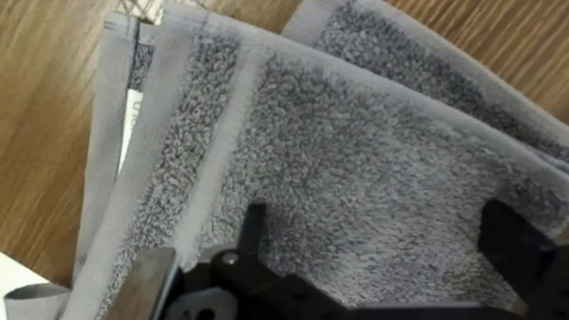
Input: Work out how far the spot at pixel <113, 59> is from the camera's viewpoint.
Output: Around 15.9 cm.
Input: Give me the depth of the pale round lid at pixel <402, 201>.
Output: Not in this picture.
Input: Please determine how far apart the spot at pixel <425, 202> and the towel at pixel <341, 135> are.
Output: Around 4.3 cm.
